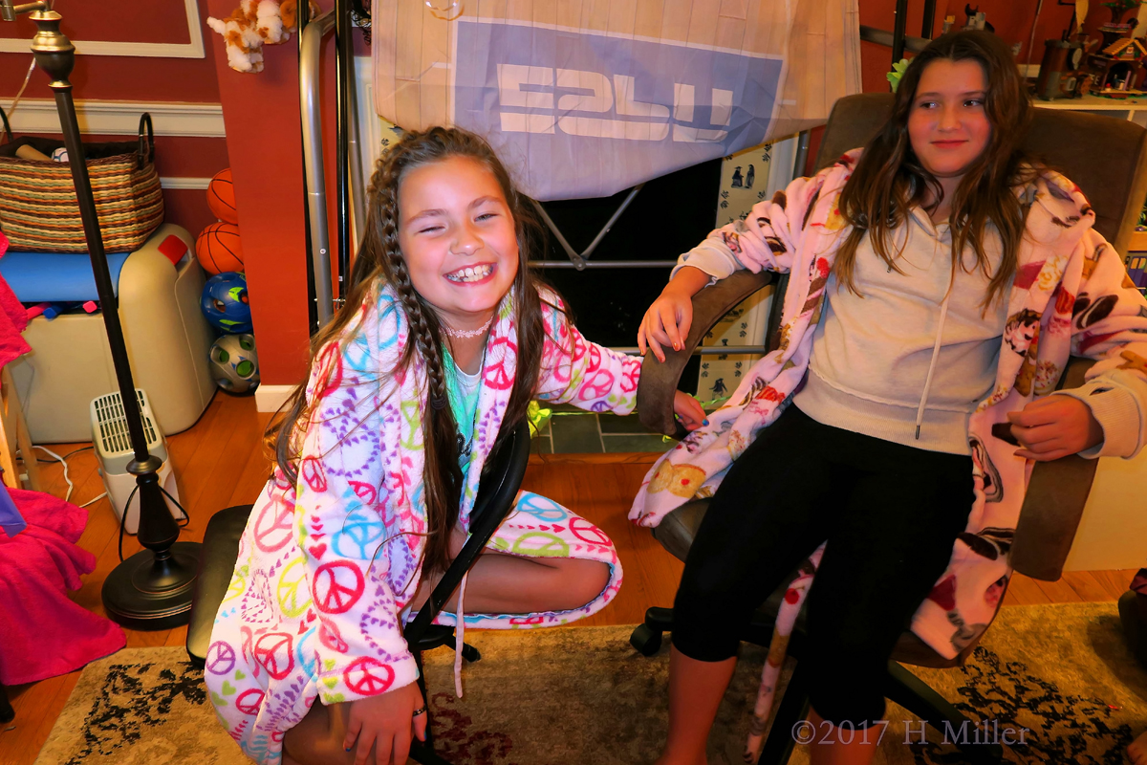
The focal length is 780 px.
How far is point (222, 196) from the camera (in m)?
2.303
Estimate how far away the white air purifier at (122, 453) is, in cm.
178.5
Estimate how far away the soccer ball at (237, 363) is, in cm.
237.7
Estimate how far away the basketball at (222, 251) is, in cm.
236.1
